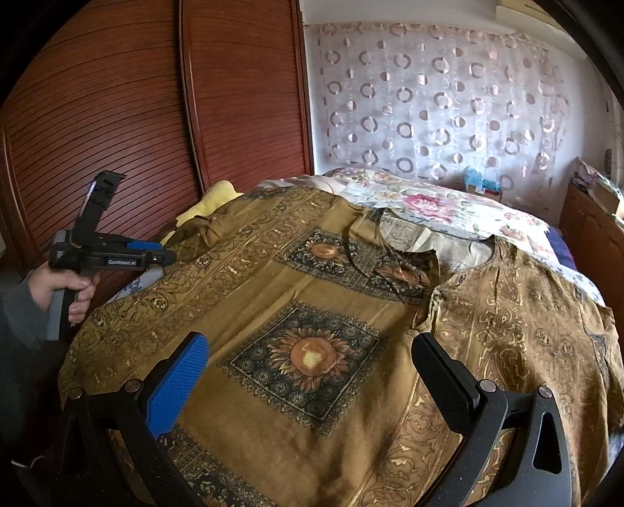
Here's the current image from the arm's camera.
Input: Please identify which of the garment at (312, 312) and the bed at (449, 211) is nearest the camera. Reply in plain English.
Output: Looking at the garment at (312, 312) and the bed at (449, 211), the camera sits closer to the garment.
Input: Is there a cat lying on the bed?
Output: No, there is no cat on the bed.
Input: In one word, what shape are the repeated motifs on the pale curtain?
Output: Circular
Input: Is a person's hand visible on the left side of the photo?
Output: Yes, it is
